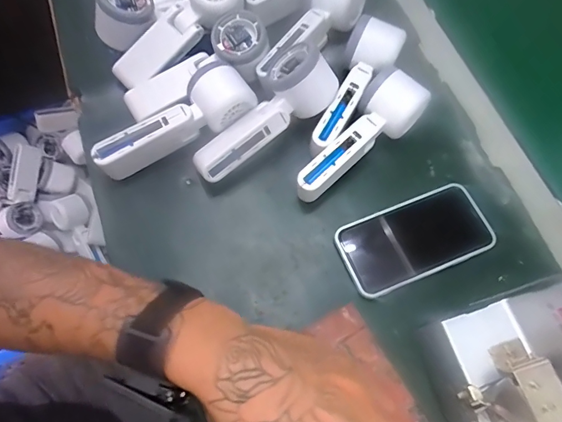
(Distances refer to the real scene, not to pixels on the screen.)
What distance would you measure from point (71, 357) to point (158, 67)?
0.35m

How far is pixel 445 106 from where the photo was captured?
17.49 inches

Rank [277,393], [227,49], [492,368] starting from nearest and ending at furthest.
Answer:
1. [277,393]
2. [492,368]
3. [227,49]

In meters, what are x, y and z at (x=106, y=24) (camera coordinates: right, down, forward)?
(-0.187, -0.199, 0.429)

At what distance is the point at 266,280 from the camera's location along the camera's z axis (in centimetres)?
37.5

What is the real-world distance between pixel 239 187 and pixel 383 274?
0.17 metres

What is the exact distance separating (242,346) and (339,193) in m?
0.21

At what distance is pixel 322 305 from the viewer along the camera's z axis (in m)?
0.38

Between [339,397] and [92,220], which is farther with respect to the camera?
[92,220]

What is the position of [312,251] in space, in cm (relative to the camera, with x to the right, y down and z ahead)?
(3.1, 4.0, 39.6)

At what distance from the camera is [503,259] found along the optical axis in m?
0.38

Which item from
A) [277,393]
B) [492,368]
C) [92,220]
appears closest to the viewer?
[277,393]

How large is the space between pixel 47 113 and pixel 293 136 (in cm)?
55.4

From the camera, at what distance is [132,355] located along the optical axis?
0.833 feet

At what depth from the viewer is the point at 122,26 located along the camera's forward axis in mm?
419

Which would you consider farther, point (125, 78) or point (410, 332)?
point (125, 78)

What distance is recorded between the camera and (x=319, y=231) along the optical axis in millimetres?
402

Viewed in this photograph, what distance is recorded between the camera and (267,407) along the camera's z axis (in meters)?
0.23

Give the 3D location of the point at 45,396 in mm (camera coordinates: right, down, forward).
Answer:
(-268, 211, 458)

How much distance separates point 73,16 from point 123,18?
229 mm

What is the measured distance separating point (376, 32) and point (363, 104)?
0.08 metres

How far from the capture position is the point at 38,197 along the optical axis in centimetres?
71.3
